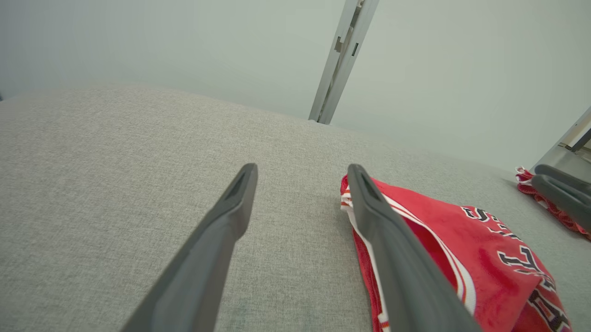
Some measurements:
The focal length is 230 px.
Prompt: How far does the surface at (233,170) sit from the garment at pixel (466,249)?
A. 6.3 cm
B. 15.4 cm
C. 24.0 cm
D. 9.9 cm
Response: C.

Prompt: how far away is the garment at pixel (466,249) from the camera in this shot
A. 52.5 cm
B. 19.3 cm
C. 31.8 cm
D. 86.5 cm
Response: B.

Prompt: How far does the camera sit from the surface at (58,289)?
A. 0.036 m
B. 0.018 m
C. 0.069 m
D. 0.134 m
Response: D.

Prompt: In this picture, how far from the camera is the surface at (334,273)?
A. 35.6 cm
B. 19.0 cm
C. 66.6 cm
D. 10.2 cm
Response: B.

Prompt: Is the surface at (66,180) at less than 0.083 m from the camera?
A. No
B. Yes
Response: A.

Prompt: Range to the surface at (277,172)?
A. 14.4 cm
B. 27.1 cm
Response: B.

